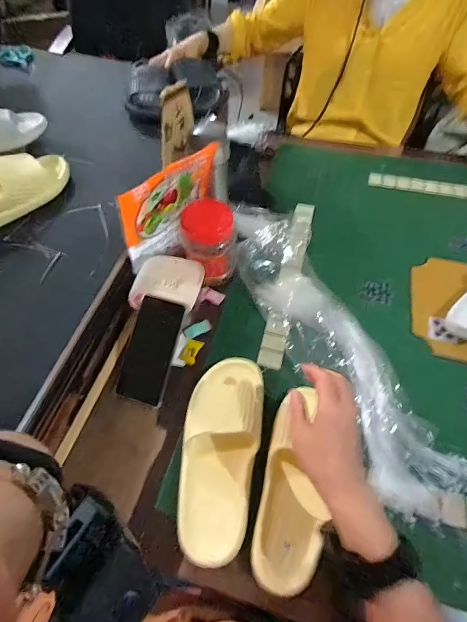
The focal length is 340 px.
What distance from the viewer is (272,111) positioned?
3.533 feet

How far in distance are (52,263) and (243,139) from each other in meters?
0.480

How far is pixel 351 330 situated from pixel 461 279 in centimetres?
25.8

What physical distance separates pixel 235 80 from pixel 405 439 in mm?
994

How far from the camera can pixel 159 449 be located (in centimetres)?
48.7

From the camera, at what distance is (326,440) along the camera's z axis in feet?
1.128

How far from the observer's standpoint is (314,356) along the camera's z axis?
544 mm

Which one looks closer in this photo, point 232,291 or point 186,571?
point 186,571

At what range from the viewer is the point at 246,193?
74.4 cm

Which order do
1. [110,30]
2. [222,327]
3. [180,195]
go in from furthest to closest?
[110,30] > [222,327] > [180,195]

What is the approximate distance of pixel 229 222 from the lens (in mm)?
562

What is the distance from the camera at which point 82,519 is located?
14.3 cm

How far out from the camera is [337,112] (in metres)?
0.920

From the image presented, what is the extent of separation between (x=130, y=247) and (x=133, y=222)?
5.0 cm

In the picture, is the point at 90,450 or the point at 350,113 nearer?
the point at 90,450

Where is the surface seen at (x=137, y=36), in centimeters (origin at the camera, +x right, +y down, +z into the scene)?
(-36.9, -105.6, 130.7)

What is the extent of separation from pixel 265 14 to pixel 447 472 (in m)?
1.088

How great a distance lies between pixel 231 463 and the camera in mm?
438

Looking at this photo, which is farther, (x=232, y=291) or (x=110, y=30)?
(x=110, y=30)

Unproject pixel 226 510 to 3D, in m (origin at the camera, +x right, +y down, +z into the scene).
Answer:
(-0.008, 0.244, 0.416)

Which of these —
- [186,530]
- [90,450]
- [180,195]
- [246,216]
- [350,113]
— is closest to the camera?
[186,530]

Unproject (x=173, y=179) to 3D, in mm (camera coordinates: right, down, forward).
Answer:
(-86, -189, 488)

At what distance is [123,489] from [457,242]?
29.41 inches
